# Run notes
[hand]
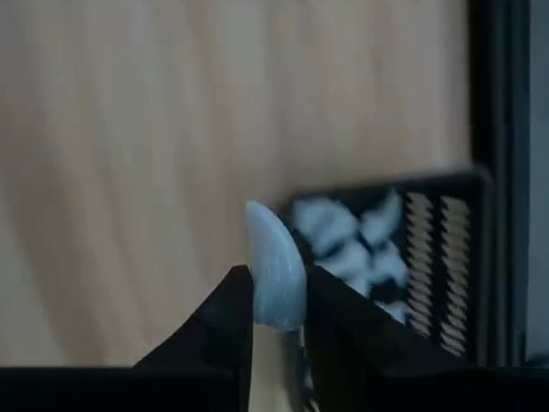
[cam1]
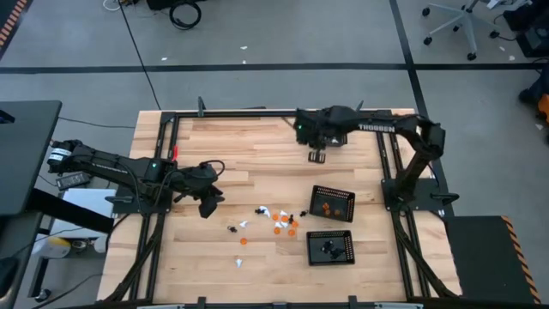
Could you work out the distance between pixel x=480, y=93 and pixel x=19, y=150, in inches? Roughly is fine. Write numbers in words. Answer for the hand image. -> eleven inches
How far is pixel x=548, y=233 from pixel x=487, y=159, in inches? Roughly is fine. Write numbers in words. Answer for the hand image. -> four inches
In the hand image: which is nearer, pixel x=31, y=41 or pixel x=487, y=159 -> pixel x=31, y=41
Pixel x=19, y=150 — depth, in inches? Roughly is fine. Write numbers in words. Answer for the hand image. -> seven inches
